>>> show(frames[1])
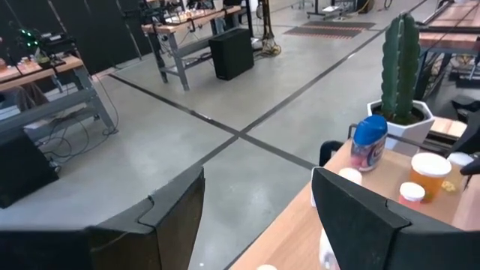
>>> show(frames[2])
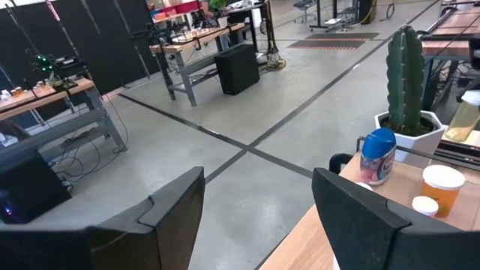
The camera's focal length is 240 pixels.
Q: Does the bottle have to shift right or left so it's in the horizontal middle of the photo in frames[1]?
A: Left
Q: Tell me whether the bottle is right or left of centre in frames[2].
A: Right
